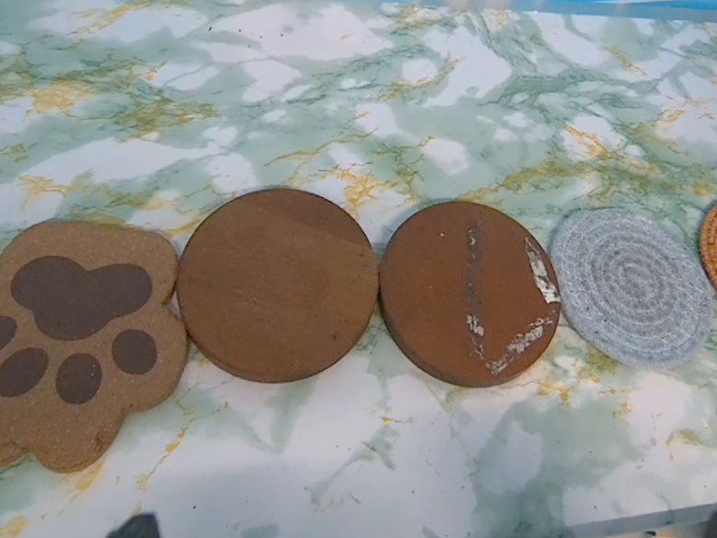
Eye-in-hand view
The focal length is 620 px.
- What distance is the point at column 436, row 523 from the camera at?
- Maybe 12.5 inches.
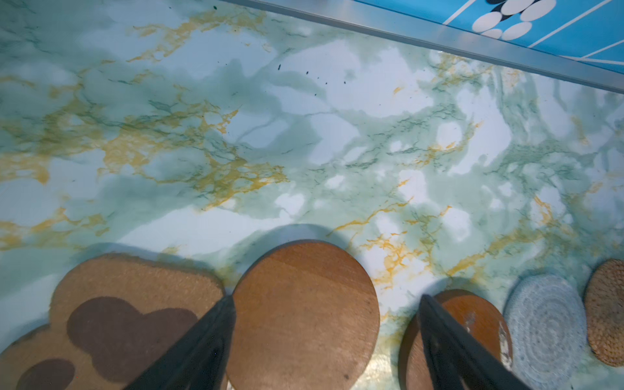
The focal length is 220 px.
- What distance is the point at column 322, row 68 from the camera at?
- Maybe 6.7 inches.
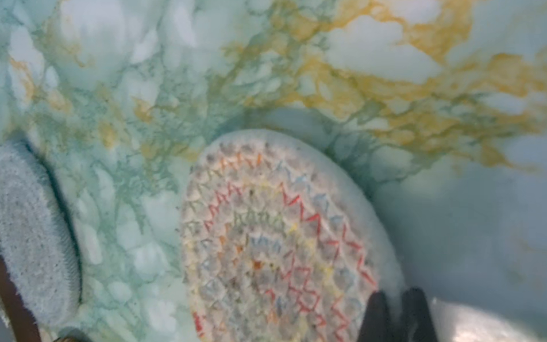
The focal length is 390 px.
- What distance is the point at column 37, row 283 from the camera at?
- Maybe 12.0 inches.
